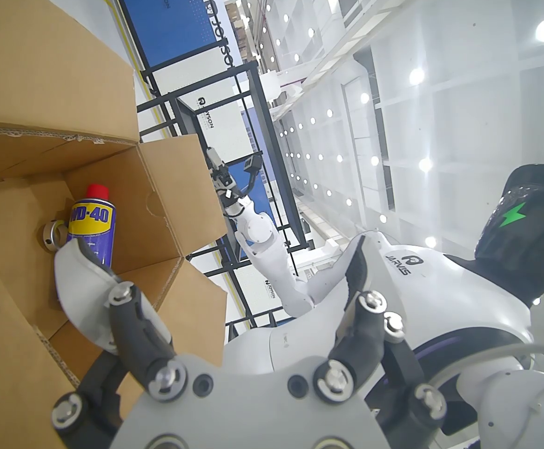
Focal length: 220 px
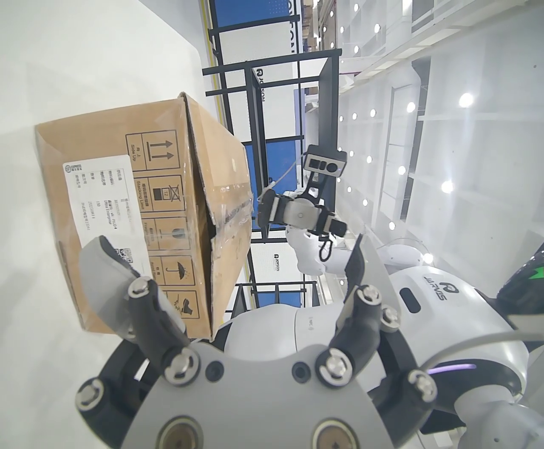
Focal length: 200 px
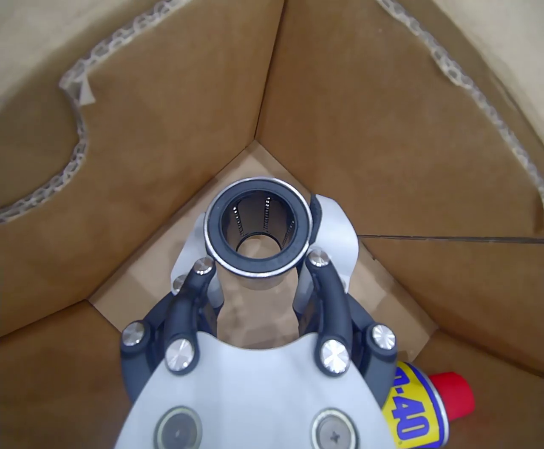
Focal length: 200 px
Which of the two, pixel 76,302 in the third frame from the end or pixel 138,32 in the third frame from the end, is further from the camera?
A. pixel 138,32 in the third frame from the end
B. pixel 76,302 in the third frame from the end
A

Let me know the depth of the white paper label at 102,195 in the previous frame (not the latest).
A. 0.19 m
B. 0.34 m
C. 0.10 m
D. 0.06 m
A

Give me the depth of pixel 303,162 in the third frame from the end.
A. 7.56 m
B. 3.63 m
A

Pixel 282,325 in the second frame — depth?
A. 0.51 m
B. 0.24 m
A

